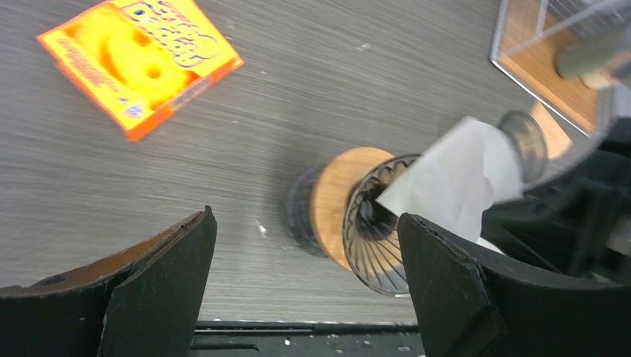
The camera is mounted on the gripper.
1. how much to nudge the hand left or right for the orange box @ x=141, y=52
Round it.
left by 16cm
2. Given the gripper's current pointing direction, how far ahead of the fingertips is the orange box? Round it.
about 20cm
